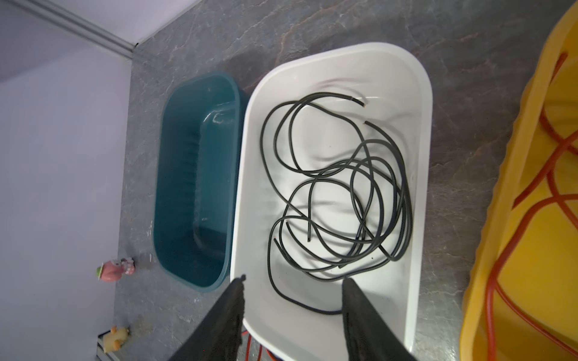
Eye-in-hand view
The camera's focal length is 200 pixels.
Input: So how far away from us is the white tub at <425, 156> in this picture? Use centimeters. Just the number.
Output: 12.7
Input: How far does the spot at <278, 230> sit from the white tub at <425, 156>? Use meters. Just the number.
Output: 0.174
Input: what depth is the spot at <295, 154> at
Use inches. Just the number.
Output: 9.8
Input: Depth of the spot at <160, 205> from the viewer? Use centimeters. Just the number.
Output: 30.1
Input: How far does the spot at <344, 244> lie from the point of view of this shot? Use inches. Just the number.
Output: 8.4
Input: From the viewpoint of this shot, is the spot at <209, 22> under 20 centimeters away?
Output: No.
